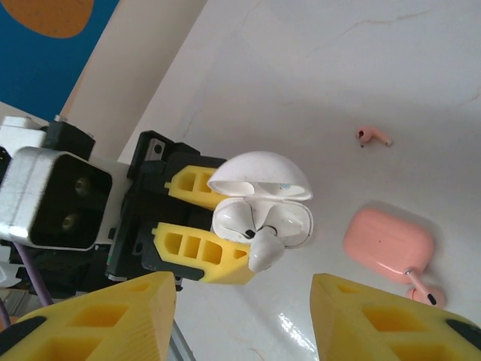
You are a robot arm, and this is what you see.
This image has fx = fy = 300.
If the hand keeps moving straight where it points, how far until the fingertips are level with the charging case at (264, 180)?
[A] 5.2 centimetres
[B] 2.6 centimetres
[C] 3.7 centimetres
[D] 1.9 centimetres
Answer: C
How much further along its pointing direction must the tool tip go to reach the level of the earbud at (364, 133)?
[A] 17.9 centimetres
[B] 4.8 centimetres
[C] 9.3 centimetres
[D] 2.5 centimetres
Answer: A
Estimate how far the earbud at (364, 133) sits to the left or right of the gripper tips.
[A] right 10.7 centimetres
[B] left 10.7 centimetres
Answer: A
